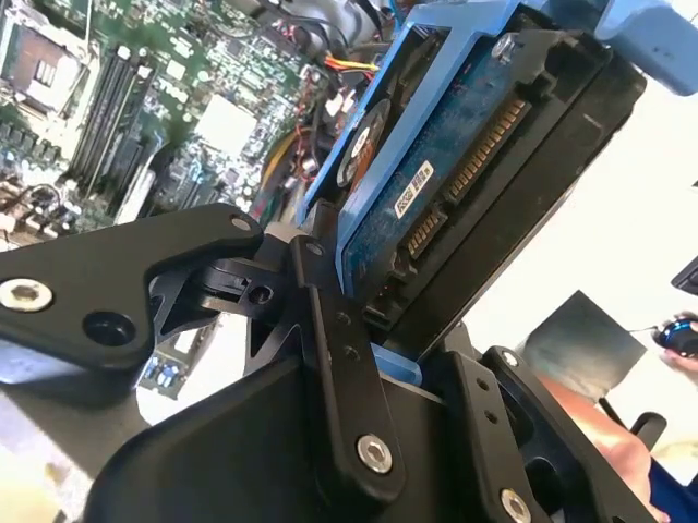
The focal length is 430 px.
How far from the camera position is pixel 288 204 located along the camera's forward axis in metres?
0.400

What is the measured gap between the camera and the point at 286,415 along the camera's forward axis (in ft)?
0.232

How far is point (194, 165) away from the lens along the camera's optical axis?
16.91 inches

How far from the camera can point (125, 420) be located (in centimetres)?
6.2

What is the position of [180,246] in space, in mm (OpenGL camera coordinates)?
(-34, 4, -86)

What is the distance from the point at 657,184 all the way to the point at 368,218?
0.494 m

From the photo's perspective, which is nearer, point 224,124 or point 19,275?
point 19,275

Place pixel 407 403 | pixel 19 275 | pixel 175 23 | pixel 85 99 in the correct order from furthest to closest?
pixel 85 99
pixel 175 23
pixel 407 403
pixel 19 275

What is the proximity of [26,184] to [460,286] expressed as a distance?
1.636 feet

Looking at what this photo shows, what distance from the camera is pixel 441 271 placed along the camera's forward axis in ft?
0.325

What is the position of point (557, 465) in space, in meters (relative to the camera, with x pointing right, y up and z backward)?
(0.045, -0.043, -0.092)

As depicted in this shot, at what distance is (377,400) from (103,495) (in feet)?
0.137

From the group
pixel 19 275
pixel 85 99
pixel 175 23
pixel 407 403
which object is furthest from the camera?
pixel 85 99

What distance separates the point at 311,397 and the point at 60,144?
46.2cm

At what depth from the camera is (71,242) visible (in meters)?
0.074

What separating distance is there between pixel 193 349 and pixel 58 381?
1.231 feet

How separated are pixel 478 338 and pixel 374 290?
0.517m

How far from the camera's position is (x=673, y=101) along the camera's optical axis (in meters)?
0.427

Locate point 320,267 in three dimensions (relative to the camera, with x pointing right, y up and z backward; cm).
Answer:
(-0.7, -0.1, -10.4)

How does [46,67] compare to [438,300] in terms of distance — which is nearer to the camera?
[438,300]

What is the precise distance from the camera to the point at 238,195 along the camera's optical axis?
1.466ft

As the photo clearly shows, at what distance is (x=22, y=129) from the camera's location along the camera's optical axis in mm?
410

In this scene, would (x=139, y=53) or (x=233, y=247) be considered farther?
(x=139, y=53)
